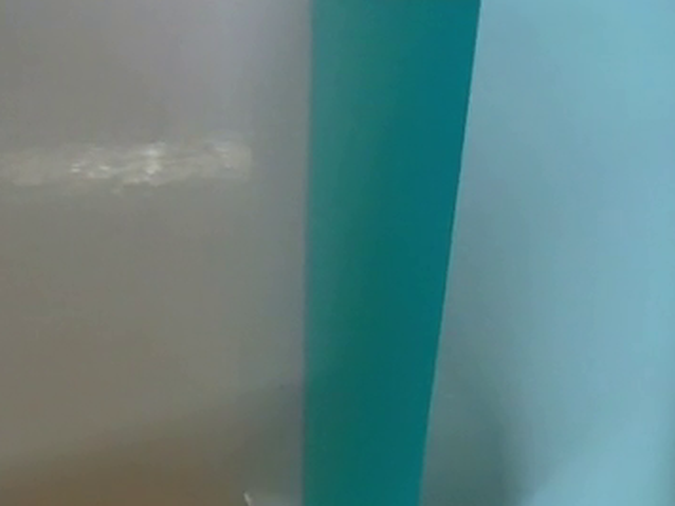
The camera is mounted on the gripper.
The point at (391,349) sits 4.1in from the camera.
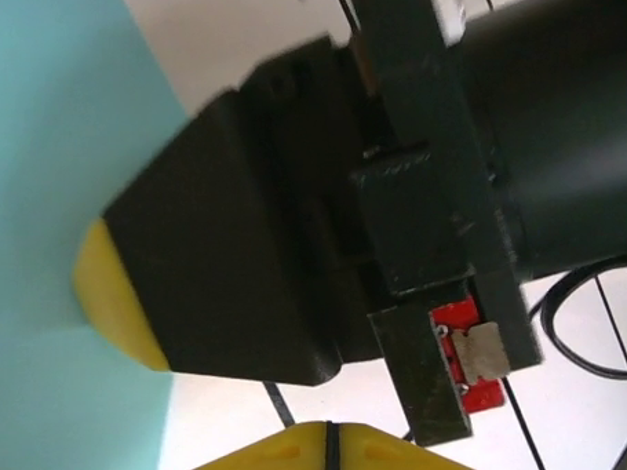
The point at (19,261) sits 5.4in from the camera.
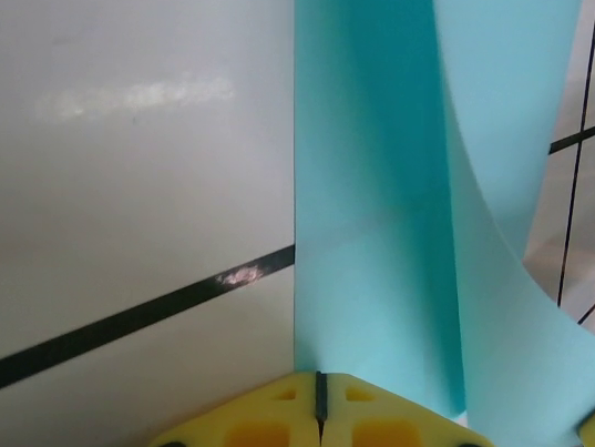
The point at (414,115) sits 3.8in from the camera.
